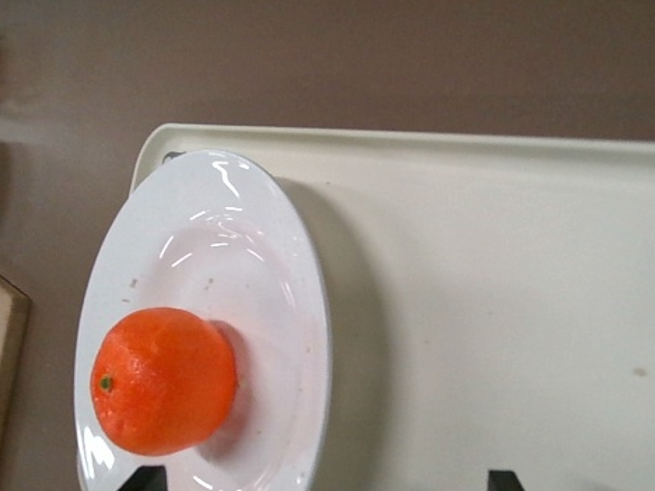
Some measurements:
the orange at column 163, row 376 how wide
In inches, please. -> 2.7 in
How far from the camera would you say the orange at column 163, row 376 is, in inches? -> 9.9 in
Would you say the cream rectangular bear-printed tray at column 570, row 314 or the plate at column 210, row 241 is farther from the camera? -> The plate
